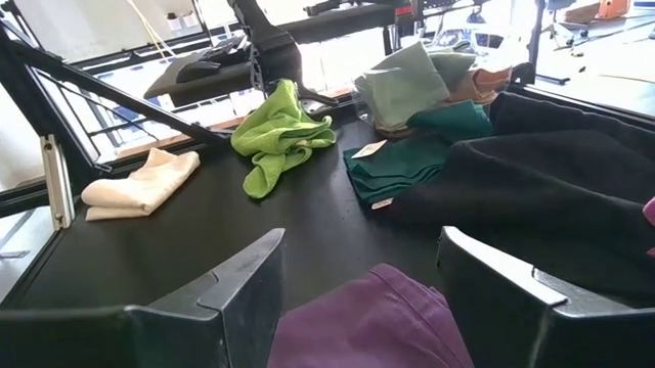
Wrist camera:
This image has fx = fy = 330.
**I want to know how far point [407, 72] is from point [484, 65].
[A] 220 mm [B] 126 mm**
[B] 126 mm

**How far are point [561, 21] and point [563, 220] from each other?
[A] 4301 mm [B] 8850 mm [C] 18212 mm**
[A] 4301 mm

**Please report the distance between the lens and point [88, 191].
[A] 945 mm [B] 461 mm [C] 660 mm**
[B] 461 mm

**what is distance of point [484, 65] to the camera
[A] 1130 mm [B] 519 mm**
[B] 519 mm

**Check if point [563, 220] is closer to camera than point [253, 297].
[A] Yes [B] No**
[B] No

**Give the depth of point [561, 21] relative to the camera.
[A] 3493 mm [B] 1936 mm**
[A] 3493 mm

